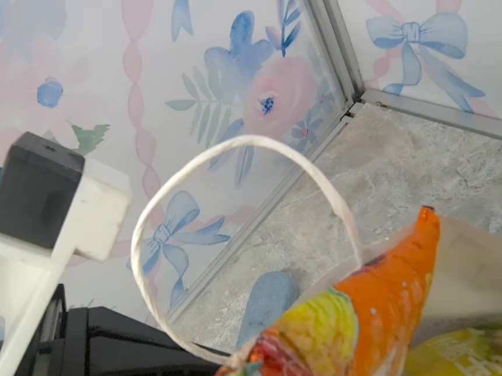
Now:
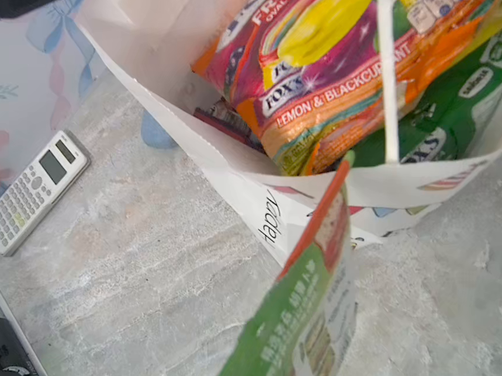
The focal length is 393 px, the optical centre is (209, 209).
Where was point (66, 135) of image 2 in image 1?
hidden
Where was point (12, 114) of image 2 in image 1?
hidden
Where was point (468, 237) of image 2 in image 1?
out of view
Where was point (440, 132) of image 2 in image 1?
out of view
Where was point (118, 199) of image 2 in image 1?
out of view
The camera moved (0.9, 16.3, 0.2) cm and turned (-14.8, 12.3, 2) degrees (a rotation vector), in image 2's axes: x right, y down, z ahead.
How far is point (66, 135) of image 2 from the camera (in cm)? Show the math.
In image 1: hidden, so can't triangulate
Depth ≈ 57.4 cm
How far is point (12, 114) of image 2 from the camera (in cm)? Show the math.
In image 1: hidden, so can't triangulate
Depth ≈ 60.0 cm
